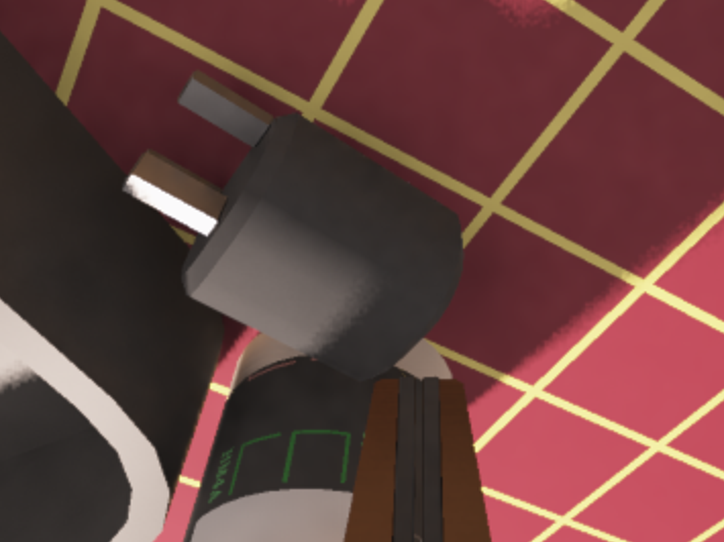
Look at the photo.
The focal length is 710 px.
the bottle at <272, 536> distance to camera = 14 cm
estimated depth of the surface at <262, 532> = 14 cm
camera depth of the charger at <308, 237> = 13 cm
